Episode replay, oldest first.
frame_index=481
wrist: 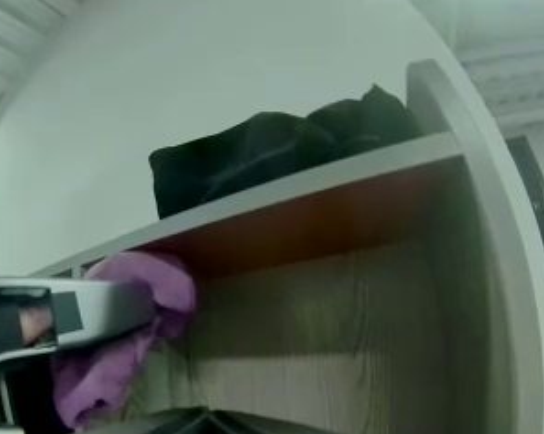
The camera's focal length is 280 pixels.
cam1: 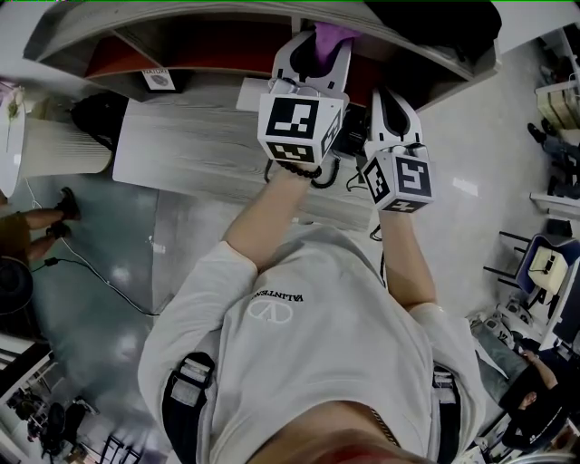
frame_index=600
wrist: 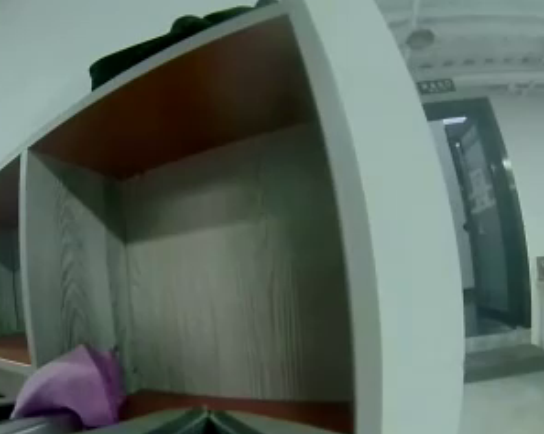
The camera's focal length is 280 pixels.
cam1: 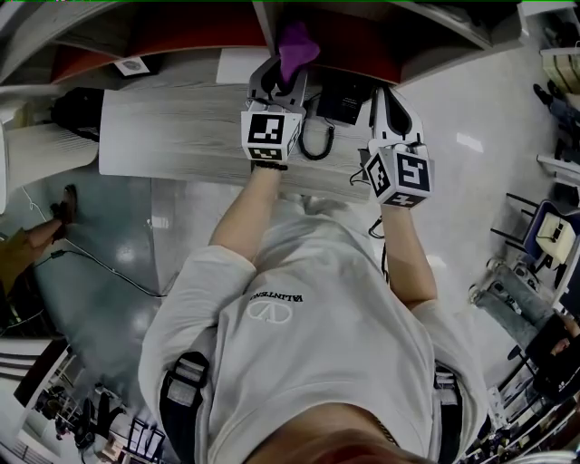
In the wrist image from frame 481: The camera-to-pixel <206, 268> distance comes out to 24 cm.
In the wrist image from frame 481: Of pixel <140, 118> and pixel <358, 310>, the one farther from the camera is pixel <140, 118>.
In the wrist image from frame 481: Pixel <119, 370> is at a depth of 12 cm.
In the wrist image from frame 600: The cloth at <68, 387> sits 13 cm from the camera.
